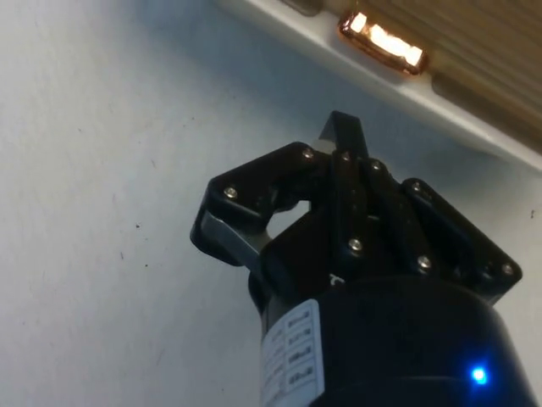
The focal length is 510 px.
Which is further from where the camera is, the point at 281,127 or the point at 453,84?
the point at 281,127

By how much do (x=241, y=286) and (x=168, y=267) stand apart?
55 millimetres

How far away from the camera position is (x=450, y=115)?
0.240 m

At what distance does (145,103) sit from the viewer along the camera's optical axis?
362 millimetres

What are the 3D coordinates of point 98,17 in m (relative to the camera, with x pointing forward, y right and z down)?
(0.355, -0.119, -0.133)

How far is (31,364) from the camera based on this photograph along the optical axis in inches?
14.98

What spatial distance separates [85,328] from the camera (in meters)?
0.379

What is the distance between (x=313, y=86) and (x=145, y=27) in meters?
0.123

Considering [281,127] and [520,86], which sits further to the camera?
[281,127]

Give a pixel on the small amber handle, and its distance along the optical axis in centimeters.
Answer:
[382,41], 21.9 centimeters

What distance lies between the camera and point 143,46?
35.8cm

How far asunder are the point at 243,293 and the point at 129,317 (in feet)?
0.278

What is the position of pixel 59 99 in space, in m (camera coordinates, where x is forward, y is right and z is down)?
(0.360, -0.148, -0.078)

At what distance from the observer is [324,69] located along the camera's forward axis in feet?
1.196

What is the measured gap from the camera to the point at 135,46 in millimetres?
358

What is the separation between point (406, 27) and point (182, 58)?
0.191 m

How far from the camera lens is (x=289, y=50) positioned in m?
0.361

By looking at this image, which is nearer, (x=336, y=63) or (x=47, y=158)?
(x=336, y=63)
